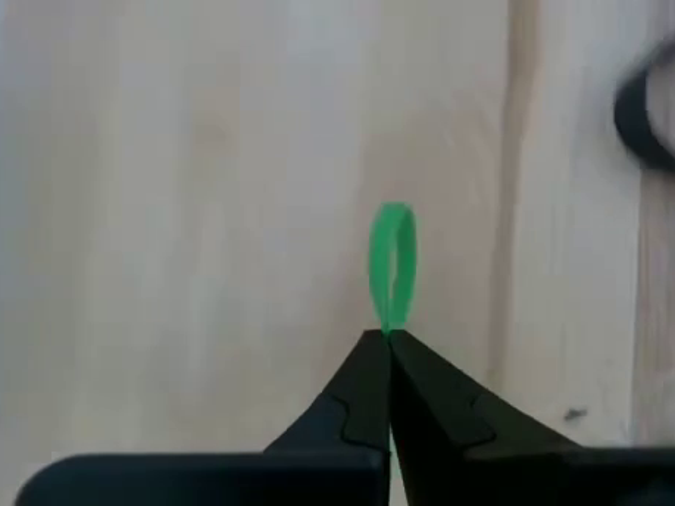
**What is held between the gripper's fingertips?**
A green band, pinched into a loop

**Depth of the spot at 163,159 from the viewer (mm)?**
about 164mm

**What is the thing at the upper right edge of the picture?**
It is a black, curved, band-like object that is partly out of view.

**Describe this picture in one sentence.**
A black two-fingered gripper pinches a thin green loop above a pale wooden surface, with part of a black curved object at the right edge.

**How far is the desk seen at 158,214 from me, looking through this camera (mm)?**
about 162mm

